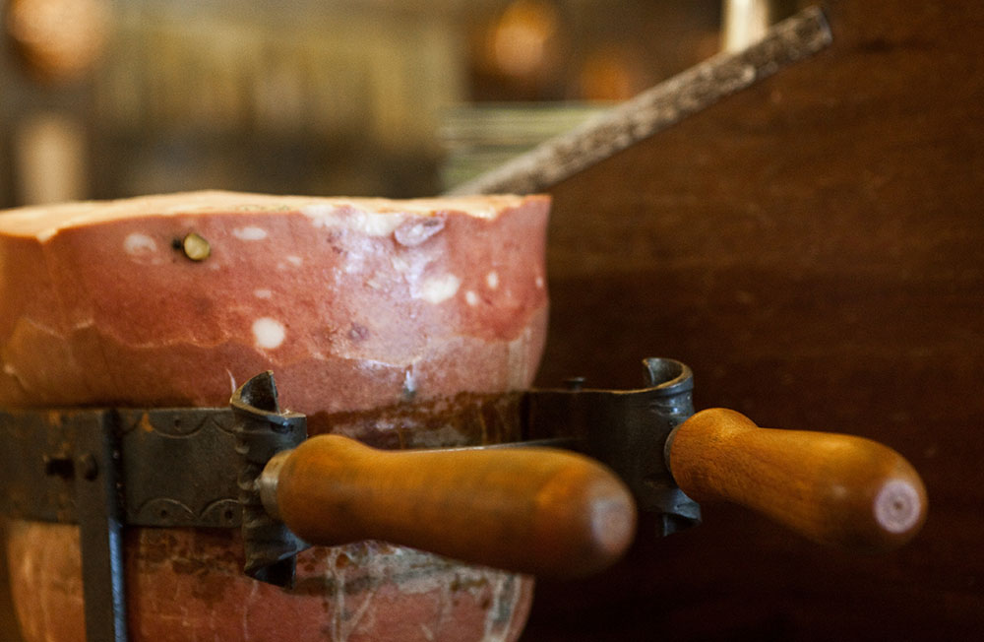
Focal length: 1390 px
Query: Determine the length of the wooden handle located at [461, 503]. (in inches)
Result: 4.3 in
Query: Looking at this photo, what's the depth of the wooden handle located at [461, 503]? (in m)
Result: 0.423 m
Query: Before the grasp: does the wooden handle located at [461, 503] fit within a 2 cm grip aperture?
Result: no
